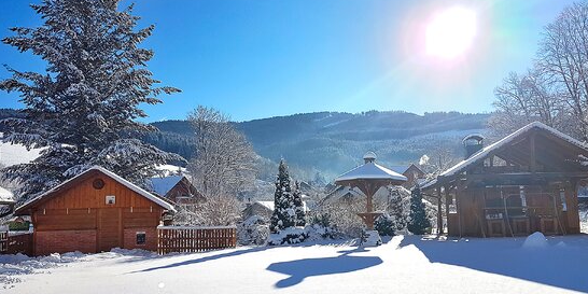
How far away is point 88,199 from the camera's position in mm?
19613

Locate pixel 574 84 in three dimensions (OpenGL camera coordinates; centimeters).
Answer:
(1710, 380, -2830)

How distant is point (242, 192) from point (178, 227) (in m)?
38.2

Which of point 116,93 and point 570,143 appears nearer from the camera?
point 570,143

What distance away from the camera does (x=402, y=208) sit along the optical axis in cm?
2944

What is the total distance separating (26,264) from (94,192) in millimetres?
5186

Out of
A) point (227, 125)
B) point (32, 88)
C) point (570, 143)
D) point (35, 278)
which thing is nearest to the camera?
point (35, 278)

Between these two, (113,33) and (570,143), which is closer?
(570,143)

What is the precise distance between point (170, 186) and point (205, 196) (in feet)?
35.2

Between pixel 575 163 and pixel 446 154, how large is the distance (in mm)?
38135

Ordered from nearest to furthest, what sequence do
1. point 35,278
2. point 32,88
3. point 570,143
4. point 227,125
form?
point 35,278 < point 570,143 < point 32,88 < point 227,125

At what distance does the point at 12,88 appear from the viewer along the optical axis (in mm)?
22036

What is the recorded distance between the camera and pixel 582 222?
28.9 m

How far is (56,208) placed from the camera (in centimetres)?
1936

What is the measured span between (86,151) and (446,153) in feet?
149

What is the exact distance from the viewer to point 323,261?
515 inches

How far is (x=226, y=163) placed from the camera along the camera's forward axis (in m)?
41.4

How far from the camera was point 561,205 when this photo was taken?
20.1 m

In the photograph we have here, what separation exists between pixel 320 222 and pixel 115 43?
46.1 ft

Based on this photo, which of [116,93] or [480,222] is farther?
[116,93]

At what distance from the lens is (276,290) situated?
27.5 feet

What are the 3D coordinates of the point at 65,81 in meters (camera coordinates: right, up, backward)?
(-11.04, 3.17, -22.76)

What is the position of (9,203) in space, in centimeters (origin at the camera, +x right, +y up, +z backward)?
(-870, -171, -1444)
